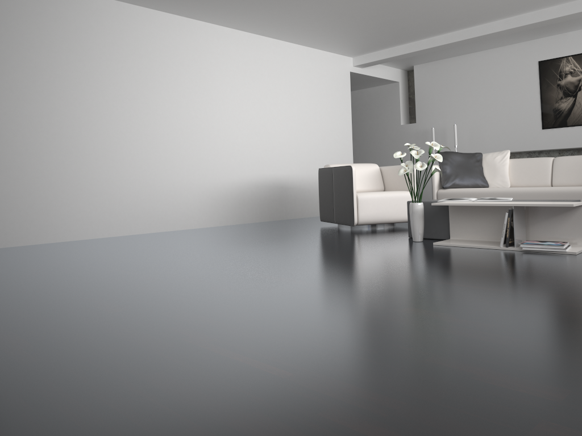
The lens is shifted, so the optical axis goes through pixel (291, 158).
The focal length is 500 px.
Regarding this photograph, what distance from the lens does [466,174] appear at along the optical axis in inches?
226

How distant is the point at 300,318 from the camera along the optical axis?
6.06ft

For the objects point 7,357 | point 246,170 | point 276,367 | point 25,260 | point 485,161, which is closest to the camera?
point 276,367

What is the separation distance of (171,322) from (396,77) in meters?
7.77

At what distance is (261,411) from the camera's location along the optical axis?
1.10 meters

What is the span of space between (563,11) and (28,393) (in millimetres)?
6432

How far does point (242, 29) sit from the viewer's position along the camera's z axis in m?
6.45

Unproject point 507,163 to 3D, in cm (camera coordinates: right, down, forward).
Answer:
(250, 7, 578)

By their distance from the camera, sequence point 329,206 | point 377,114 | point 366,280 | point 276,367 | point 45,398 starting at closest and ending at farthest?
point 45,398, point 276,367, point 366,280, point 329,206, point 377,114

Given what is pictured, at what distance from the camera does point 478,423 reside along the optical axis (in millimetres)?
1015

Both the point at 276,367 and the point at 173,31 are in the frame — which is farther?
the point at 173,31

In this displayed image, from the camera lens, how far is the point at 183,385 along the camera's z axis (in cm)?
125

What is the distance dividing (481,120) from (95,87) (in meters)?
5.74

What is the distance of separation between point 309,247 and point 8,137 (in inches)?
115

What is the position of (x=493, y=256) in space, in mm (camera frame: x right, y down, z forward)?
(1274, 621, 3155)

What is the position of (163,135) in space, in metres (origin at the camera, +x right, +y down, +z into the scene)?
(-1.44, -0.25, 5.63)

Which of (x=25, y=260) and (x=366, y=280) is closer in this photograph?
(x=366, y=280)

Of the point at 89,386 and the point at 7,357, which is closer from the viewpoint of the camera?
the point at 89,386

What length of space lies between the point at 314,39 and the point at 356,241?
12.2 ft

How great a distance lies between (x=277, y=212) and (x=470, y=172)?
2535 millimetres

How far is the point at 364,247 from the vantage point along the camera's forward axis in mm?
3739

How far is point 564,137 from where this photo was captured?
705cm

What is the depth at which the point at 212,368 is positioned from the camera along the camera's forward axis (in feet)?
4.49
